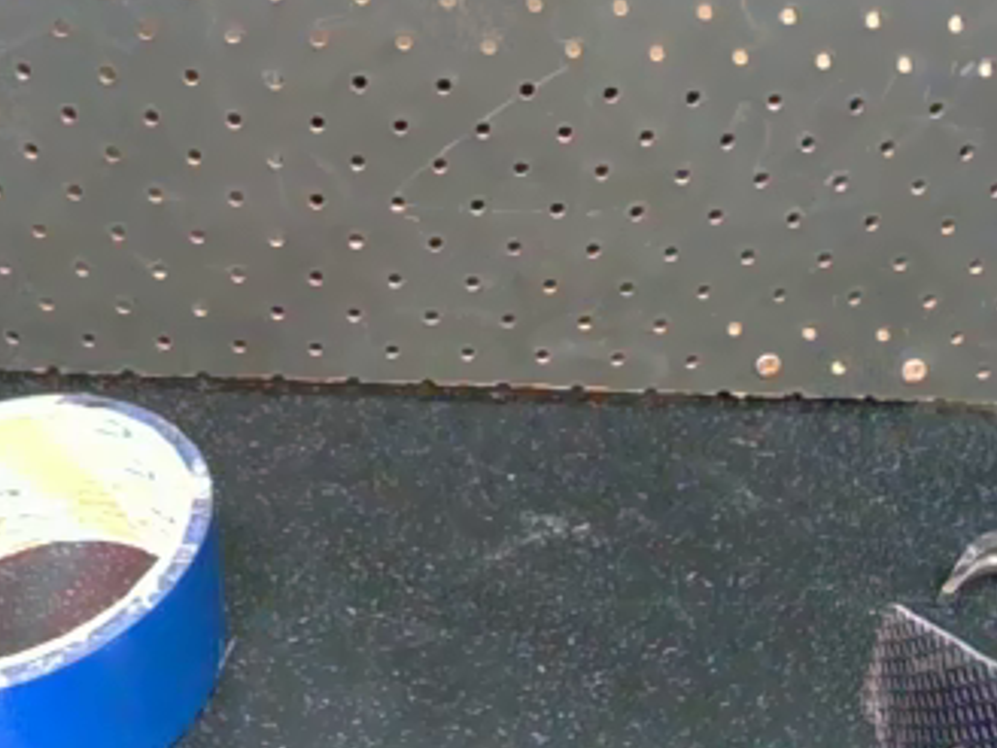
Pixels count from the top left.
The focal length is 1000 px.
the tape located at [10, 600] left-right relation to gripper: left
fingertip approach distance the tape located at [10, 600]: 0.12 m
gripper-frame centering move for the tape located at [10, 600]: 0.11 m left / 0.12 m down
